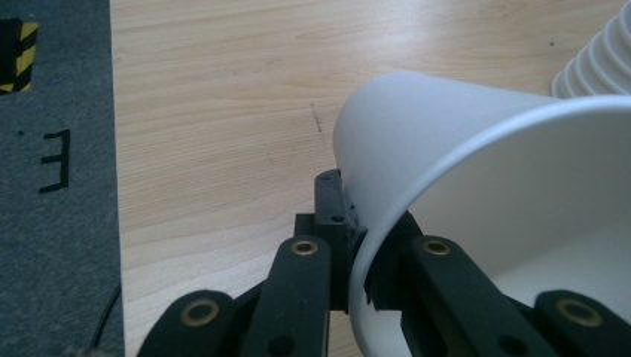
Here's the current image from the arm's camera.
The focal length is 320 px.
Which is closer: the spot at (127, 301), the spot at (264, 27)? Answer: the spot at (127, 301)
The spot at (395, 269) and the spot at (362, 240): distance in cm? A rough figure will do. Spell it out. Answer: one centimetre
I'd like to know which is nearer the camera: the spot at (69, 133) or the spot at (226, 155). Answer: the spot at (226, 155)
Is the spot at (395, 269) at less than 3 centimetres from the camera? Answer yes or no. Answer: no
